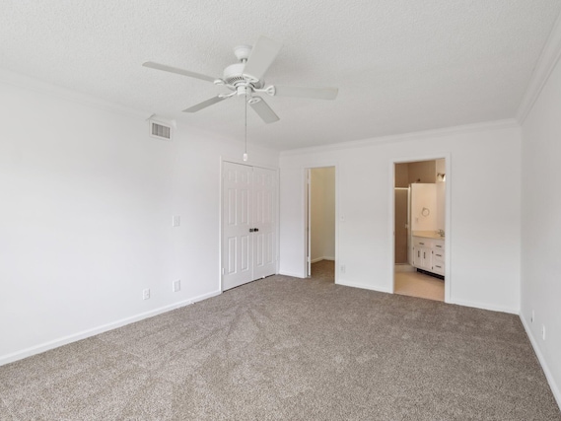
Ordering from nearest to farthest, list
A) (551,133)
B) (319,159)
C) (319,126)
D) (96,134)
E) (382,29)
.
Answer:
(382,29)
(551,133)
(96,134)
(319,126)
(319,159)

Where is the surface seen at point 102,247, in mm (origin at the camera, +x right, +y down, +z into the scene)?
(-1830, 383, 2921)

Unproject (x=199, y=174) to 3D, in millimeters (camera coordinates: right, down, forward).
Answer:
(-1121, -503, 3965)

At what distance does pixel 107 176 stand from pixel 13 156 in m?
0.75

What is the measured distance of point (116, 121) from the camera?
3.03 m

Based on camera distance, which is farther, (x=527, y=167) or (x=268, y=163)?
(x=268, y=163)

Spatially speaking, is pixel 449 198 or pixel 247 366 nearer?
pixel 247 366

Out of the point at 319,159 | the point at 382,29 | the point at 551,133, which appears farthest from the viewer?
the point at 319,159

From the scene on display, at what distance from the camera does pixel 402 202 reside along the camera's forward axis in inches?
239

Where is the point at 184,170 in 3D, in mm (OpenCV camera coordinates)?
(-1255, -529, 3753)

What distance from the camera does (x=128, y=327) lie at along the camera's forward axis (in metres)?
3.04

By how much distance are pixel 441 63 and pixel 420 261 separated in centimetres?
429

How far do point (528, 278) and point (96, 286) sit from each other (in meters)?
4.40

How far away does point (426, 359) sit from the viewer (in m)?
2.45

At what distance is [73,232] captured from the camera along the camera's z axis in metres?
2.70

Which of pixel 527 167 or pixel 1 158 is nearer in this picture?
pixel 1 158

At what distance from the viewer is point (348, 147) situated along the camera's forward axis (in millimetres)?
4699

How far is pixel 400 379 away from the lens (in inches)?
85.5

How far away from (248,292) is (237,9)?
143 inches

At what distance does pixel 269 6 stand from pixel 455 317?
11.9 ft

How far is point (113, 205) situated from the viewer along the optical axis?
3.00m

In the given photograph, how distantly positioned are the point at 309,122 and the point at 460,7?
2.13 metres

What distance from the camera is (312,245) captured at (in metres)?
6.77
